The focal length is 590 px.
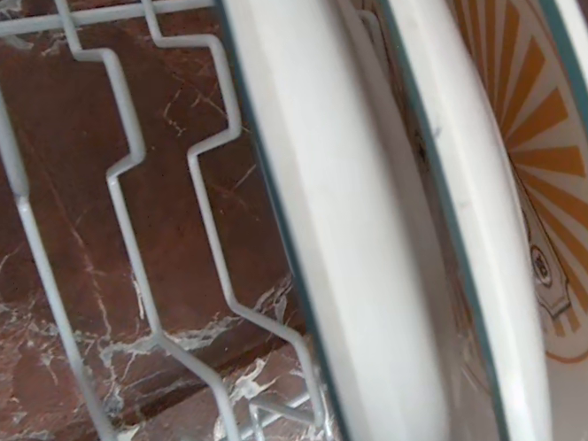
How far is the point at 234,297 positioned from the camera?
10.03 inches

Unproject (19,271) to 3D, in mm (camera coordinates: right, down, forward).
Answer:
(-88, 14, 225)

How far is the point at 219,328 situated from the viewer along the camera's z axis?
9.97 inches

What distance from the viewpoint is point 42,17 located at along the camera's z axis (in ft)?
0.73

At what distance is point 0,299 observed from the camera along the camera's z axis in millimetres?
223

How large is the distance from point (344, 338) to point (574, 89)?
0.177 ft

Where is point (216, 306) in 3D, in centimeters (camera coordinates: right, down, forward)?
(-2.8, 3.1, 25.3)

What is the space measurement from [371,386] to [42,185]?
0.601ft

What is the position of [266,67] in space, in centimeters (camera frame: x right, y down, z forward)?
(-0.3, -1.6, 6.7)

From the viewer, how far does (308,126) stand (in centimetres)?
6.7

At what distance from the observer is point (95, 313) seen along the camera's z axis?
235 mm

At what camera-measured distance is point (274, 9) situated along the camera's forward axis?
69mm

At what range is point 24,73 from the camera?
22.2 cm

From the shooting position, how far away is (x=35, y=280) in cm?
22.7
